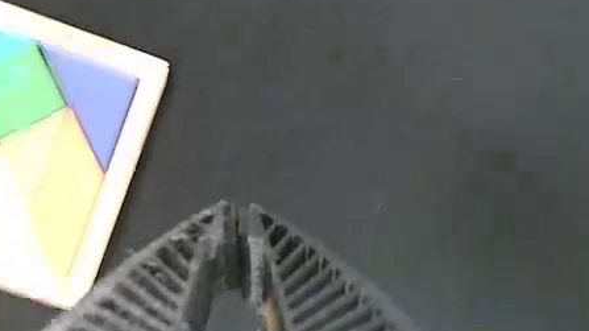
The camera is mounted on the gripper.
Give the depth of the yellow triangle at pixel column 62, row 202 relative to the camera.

Approximately 27.8 centimetres.

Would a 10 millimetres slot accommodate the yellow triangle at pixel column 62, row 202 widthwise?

Nope

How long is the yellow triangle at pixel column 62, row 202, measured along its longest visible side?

around 6.0 centimetres

